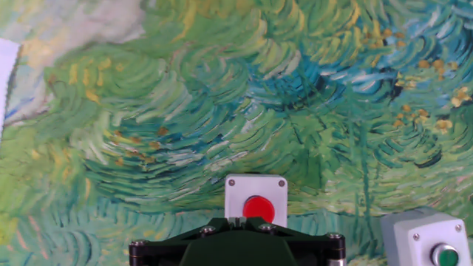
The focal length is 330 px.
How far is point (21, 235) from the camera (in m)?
0.437
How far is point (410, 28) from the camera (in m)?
0.467
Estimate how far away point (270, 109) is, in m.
0.457
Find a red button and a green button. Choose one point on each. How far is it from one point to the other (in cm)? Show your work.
Red button: pixel (259, 207), depth ≈ 36.2 cm
Green button: pixel (448, 255), depth ≈ 37.9 cm
Gap in the image plane ≈ 22.5 cm
Depth gap = 37.9 - 36.2 = 1.7 cm
Straight-line distance = sqrt(gap in the image plane^2 + depth gap^2) = sqrt(22.5^2 + 1.7^2) = 22.6 cm
